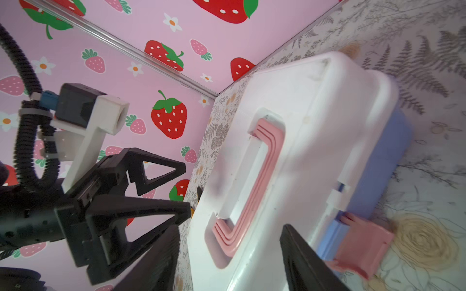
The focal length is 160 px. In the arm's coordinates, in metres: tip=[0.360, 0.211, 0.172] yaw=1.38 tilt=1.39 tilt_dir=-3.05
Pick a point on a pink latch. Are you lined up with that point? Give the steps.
Pink latch: pixel (364, 246)
Spot straight below the gripper: (339, 257)
Error right in the image ≈ 0.015 m
Error up in the image ≈ 0.009 m
Image right, in the arm's axes = (cos(yaw), sin(yaw)) = (cos(1.38), sin(1.38)) = (0.190, 0.982)
Image up, in the arm's axes = (-sin(yaw), cos(yaw)) = (-0.982, 0.190)
Move = error right * image right + error up * image up = 0.015 * (0.190, 0.982) + 0.009 * (-0.982, 0.190) = (-0.006, 0.016) m
Target = tip + move = (0.360, 0.211) + (-0.006, 0.016) = (0.354, 0.227) m
Distance to move = sqrt((-0.006)^2 + 0.016^2) = 0.017 m
Lined up (within 0.02 m)? 0.017 < 0.02, so yes
